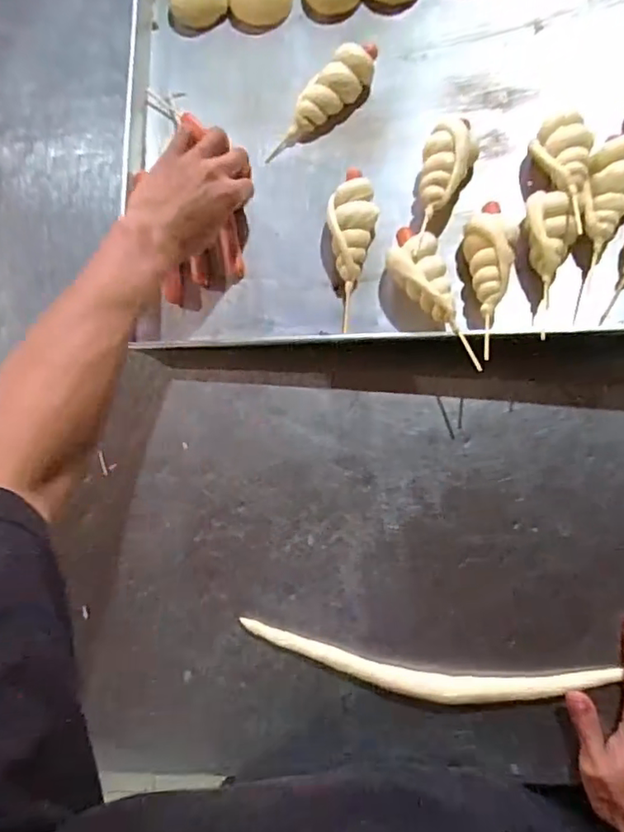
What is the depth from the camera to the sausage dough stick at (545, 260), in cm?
48.3
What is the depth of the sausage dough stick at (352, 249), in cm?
52.1
